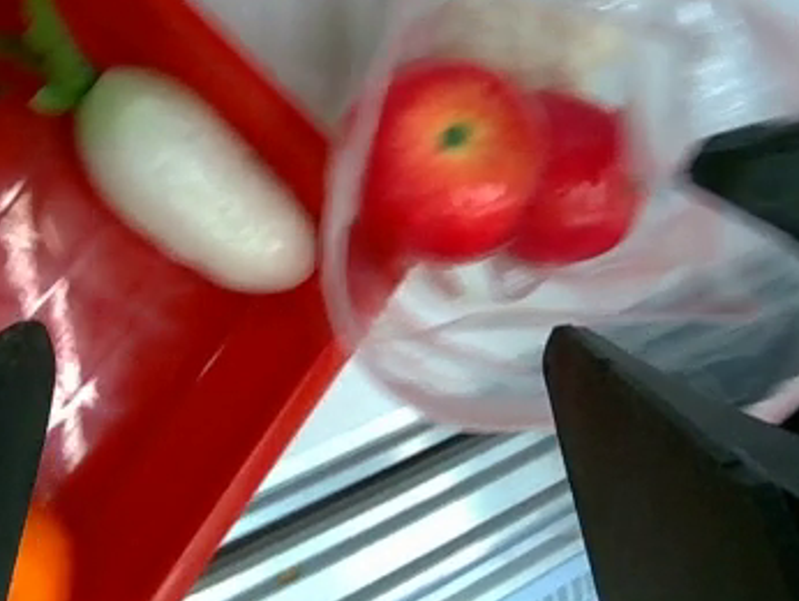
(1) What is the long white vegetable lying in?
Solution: A red container.
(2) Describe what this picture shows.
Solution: A close, blurry view past dark gripper fingers shows a white vegetable in a red container beside a clear plastic bag with round red produce, above a ridged metallic surface.
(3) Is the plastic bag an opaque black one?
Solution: No, it's see-through.
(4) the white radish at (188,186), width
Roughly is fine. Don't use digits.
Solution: Six centimetres
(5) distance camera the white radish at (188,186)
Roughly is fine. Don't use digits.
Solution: Thirty-seven centimetres
